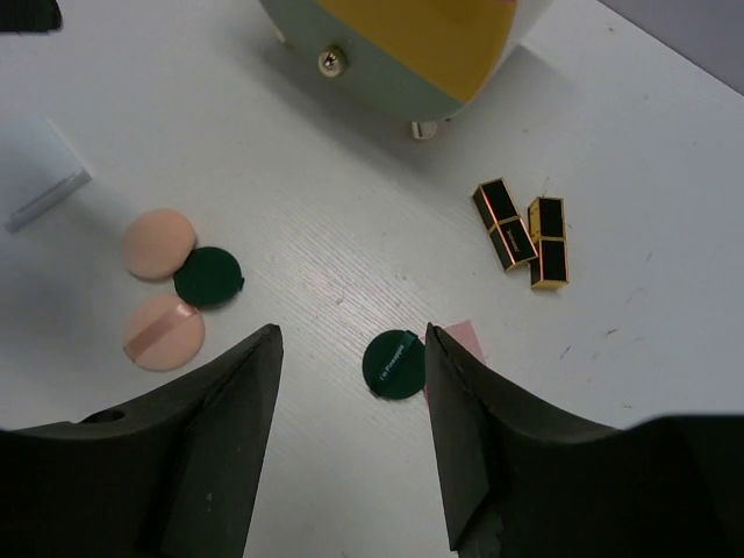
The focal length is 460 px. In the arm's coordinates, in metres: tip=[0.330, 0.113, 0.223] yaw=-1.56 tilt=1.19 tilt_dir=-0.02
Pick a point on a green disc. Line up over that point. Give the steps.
Green disc: at (395, 364)
Going straight down, the gripper lands at: (341, 387)
Error right in the picture ≈ 0.040 m
Error up in the picture ≈ 0.017 m
Picture right, in the arm's axes = (cos(yaw), sin(yaw)) = (cos(-1.56), sin(-1.56)) = (0.011, -1.000)
Picture up, in the arm's axes = (-sin(yaw), cos(yaw)) = (1.000, 0.011)
Move = error right × picture right + error up × picture up = 0.040 × (0.011, -1.000) + 0.017 × (1.000, 0.011) = (0.017, -0.040) m
Goal = tip + move = (0.330, 0.113) + (0.017, -0.040) = (0.347, 0.073) m
Length of the move = √(0.017² + (-0.040)²) = 0.043 m
Lined up before moving (within 0.02 m)? 0.043 ≥ 0.02, so no
